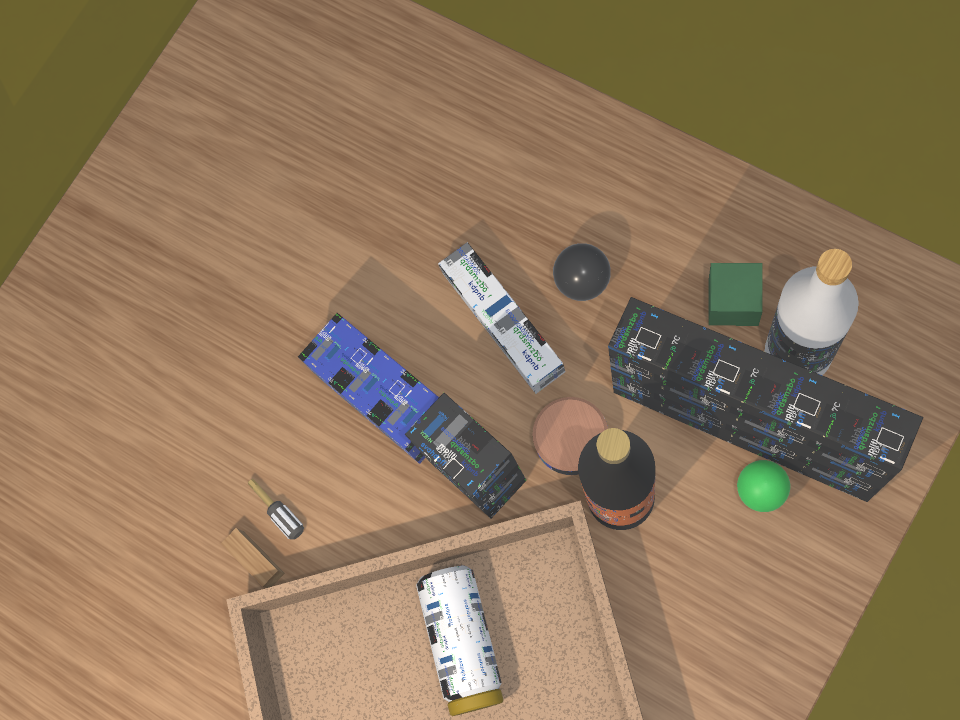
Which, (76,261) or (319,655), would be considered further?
(76,261)

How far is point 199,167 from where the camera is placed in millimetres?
1613

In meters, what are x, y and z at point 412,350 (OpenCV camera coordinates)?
(-0.080, -0.011, 1.513)

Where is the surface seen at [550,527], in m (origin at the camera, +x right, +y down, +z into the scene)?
(0.077, 0.184, 1.401)

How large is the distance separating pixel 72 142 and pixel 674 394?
5.615ft

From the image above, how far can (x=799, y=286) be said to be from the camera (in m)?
1.25

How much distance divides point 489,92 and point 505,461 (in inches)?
20.58

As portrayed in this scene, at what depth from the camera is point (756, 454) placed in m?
1.43

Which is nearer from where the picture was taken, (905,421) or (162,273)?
(905,421)

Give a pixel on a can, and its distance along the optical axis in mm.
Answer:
(566, 432), 1428 mm

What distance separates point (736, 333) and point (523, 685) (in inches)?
18.31

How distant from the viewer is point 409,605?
1.43 metres

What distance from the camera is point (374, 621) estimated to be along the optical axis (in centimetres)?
143.3

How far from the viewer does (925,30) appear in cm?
243.5

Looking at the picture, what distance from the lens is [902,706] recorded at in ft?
6.98

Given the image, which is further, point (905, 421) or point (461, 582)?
point (461, 582)

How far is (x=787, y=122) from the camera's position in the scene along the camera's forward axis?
2.42 metres

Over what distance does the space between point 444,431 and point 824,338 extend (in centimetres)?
39.3
